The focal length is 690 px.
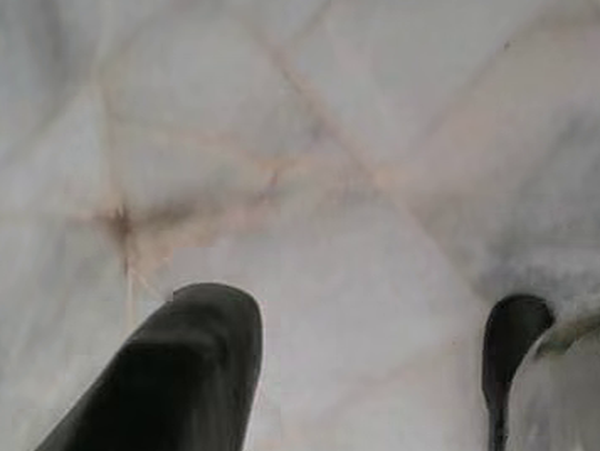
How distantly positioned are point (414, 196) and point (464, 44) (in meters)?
0.139

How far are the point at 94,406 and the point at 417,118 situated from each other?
0.562m

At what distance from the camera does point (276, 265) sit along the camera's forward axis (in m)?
0.635

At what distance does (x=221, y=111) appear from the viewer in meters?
0.641

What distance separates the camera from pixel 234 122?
2.095 ft

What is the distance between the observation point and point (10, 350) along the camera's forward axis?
69.6 cm

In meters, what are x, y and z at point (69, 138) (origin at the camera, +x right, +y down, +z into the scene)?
(-0.211, -0.079, 0.673)

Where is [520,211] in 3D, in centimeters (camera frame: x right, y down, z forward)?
(19.6, -1.3, 58.8)

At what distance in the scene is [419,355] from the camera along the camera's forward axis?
0.608 metres

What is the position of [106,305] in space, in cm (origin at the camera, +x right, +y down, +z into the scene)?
(-18.1, 7.7, 67.2)

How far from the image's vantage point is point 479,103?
0.593 meters

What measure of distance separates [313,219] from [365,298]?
0.086 metres

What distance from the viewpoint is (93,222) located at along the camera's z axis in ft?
2.202

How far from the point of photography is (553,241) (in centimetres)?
58.3

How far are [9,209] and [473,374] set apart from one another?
0.464m

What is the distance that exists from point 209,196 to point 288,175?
0.076 metres

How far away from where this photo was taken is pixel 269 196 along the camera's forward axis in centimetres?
63.4

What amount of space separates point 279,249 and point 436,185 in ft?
0.506
